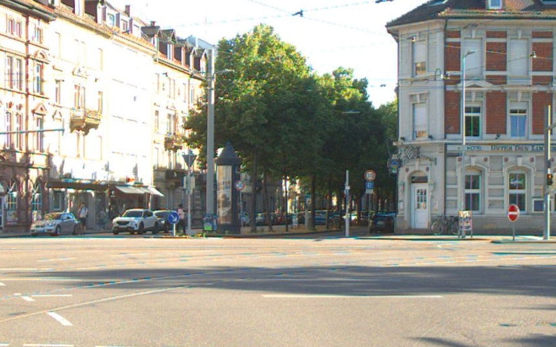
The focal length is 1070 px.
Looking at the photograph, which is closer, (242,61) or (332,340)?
(332,340)

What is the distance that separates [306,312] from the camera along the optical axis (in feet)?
46.9

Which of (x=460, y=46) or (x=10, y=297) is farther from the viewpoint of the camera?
(x=460, y=46)

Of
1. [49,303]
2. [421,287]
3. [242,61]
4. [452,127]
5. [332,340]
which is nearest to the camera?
[332,340]

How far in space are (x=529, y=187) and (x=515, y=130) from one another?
10.5 ft

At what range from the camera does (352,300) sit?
16.4m

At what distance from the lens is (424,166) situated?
194ft

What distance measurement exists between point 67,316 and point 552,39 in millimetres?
49905

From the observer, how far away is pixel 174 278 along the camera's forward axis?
19624 mm

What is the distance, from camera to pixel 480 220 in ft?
191

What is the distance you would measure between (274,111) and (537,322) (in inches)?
2187

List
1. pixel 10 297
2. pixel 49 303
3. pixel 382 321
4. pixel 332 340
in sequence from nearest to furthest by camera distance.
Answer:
pixel 332 340, pixel 382 321, pixel 49 303, pixel 10 297

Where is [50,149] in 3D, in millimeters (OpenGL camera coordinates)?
(-16266, 1670, -75980)

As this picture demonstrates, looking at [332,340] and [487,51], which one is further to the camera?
[487,51]

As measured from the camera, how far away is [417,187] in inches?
2360

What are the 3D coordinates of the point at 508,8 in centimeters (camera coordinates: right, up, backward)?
(1250, 853, -5916)

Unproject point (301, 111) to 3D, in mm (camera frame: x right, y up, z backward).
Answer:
(1542, 3876, -70369)

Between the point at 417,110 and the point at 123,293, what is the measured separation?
4486 cm

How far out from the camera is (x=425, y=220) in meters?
59.5

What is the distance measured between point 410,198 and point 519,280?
39.4 metres

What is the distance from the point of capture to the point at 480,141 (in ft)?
192

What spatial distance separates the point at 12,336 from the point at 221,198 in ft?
177

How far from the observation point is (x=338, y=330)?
494 inches
